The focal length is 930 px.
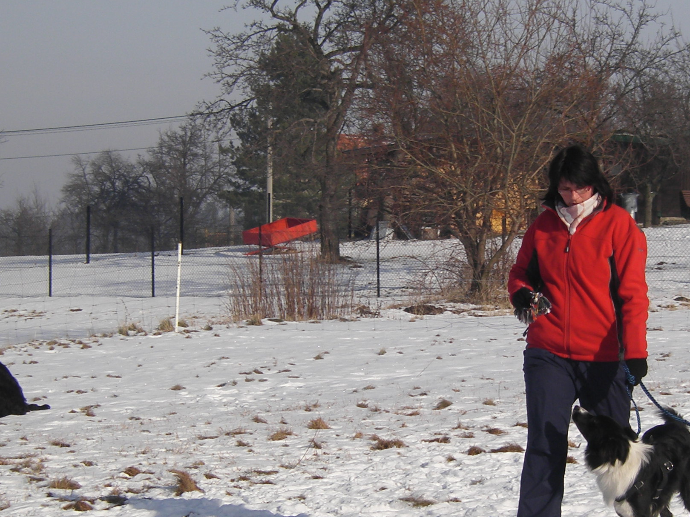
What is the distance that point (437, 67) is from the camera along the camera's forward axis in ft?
58.2

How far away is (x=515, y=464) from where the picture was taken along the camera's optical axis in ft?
20.2

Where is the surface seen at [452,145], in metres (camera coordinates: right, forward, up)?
(2.05, 17.68, 2.15)

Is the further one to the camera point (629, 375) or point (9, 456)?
point (9, 456)

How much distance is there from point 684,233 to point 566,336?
31171 mm

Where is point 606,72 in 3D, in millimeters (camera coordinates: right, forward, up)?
(5081, 17896, 3625)

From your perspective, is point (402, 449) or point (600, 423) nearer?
point (600, 423)

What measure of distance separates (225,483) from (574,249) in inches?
125

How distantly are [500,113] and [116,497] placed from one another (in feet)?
43.0

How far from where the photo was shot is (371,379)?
407 inches

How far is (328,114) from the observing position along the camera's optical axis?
1161 inches

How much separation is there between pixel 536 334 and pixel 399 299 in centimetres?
1581

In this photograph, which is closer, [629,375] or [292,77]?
[629,375]

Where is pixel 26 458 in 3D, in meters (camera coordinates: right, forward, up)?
(-2.35, 7.06, -1.49)

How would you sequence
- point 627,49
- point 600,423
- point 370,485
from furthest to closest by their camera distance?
point 627,49 → point 370,485 → point 600,423

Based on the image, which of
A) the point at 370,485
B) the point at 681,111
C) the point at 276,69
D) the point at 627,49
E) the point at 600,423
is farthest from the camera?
the point at 681,111

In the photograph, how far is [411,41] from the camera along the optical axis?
18163mm

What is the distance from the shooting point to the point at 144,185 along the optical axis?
6214 centimetres

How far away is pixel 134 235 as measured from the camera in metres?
60.0

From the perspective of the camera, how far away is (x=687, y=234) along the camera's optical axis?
32.6 meters

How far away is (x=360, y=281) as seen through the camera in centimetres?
2419

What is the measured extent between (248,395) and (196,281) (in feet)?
66.6

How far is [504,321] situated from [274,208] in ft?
108
